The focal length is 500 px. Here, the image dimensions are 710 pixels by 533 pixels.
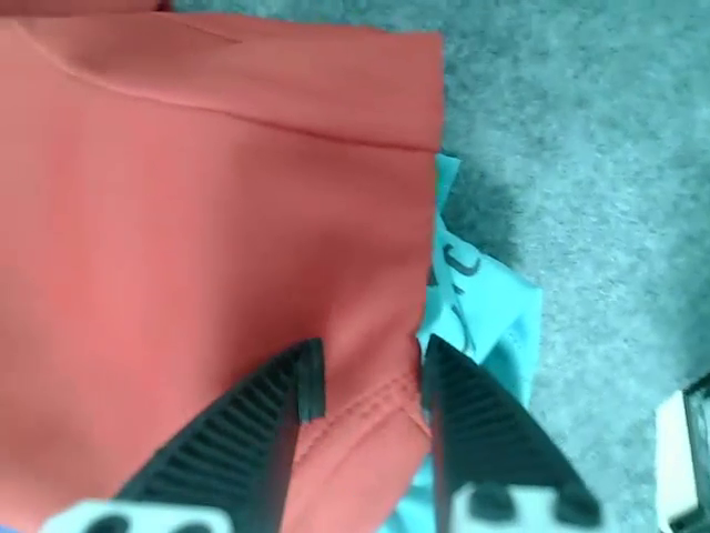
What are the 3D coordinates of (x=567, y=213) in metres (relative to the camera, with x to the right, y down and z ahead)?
(0.082, -0.017, 0.187)

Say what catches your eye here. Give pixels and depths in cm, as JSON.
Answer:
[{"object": "red shirt", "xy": [201, 222], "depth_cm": 14.2}, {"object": "teal shirt", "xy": [477, 301], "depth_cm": 16.4}]

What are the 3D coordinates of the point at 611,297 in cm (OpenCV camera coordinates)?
(10.2, 1.4, 19.4)

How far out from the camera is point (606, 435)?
0.213 metres

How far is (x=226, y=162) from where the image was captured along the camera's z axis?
13.9 cm

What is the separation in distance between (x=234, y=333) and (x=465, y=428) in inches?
2.88

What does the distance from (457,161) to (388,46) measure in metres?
0.054

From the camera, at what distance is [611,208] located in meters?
0.184

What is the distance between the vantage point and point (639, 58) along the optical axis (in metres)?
0.164

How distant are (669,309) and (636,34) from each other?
100mm

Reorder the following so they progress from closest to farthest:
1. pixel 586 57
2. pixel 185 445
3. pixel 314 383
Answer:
1. pixel 185 445
2. pixel 314 383
3. pixel 586 57

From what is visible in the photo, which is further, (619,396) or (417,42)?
(619,396)

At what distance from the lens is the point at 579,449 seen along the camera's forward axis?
21.7cm

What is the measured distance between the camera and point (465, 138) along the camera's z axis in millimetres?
183

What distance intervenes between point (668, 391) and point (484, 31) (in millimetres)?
157

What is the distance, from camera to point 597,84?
169 millimetres

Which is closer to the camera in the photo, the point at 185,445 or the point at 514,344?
the point at 185,445

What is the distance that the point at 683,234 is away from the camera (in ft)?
0.600
